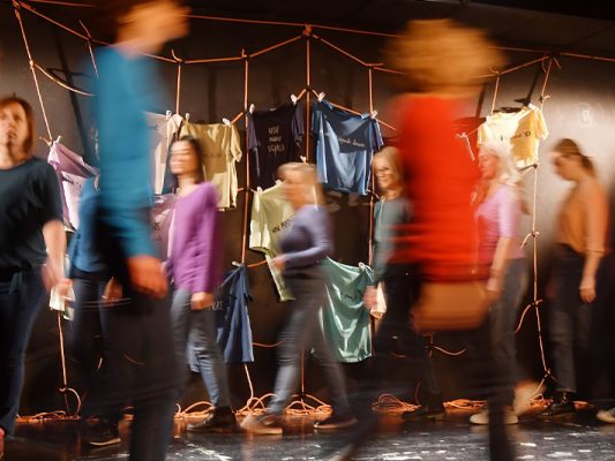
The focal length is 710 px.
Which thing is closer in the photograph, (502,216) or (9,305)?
(9,305)

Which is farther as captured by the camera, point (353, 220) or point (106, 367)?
point (353, 220)

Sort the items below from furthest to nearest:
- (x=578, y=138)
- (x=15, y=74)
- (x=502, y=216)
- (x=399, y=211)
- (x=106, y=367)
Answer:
(x=578, y=138), (x=15, y=74), (x=502, y=216), (x=399, y=211), (x=106, y=367)

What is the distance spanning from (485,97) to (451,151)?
4.46 meters

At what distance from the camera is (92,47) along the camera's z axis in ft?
17.0

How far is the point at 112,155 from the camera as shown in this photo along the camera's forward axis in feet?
5.36

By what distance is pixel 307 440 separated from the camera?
12.3ft

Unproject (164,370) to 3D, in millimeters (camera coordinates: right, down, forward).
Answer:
(-349, 342, 1717)

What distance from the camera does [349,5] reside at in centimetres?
545

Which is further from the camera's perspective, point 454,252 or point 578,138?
point 578,138

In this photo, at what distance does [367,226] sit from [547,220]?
164 centimetres

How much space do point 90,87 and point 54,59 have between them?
12.3 inches

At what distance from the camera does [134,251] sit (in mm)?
1626

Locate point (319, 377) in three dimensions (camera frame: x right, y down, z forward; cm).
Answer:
(9, 112, 536)

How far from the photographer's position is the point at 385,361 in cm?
218

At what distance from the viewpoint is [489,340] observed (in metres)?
1.99

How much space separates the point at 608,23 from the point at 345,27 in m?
2.17

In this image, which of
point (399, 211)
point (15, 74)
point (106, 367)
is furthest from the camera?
point (15, 74)

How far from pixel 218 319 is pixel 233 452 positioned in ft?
5.45

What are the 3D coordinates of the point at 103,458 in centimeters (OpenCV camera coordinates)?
(-89, 99, 306)

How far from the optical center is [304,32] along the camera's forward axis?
222 inches

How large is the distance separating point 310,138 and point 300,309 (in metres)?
2.09

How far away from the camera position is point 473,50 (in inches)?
80.1
